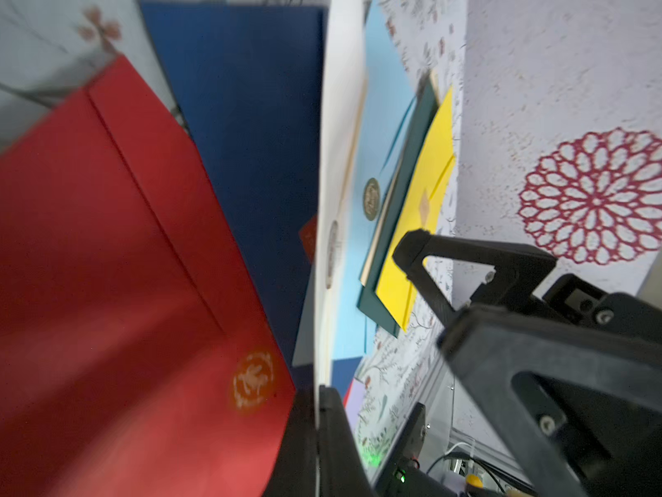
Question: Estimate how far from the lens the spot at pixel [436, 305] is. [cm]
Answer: 14.2 cm

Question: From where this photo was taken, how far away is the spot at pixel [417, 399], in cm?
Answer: 36.0 cm

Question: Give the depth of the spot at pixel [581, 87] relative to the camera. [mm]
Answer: 353 mm

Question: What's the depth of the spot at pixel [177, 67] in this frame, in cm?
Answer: 7.9 cm

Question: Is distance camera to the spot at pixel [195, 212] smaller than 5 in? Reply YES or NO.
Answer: YES

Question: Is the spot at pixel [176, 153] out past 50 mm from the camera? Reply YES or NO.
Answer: YES

